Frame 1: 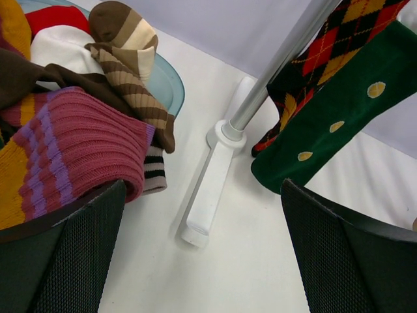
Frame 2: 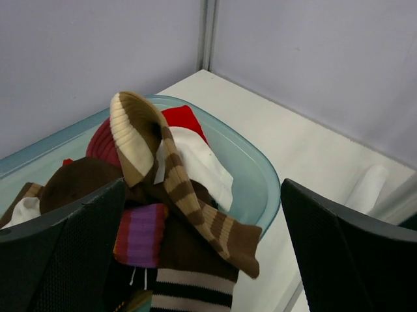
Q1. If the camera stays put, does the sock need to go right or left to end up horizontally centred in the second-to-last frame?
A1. Right

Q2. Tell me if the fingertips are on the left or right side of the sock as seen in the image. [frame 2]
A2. Right

